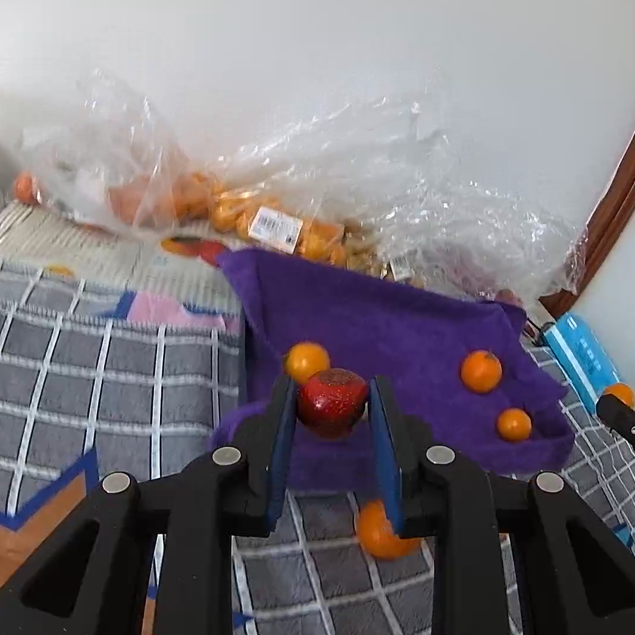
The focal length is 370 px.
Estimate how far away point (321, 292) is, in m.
0.356
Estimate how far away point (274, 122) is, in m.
0.420
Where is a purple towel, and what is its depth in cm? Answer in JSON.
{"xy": [415, 337], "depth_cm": 38.0}
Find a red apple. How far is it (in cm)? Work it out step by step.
Location: (332, 399)
Edge pixels: (306, 382), (357, 420)
Size in pixels = √((357 − 306)² + (420 − 382)²) = 64 px
Real size ≈ 2.0 cm
Distance = focal length × real size ÷ size in pixels = 370 × 2.0 ÷ 64 = 11.6 cm
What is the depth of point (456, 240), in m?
0.427
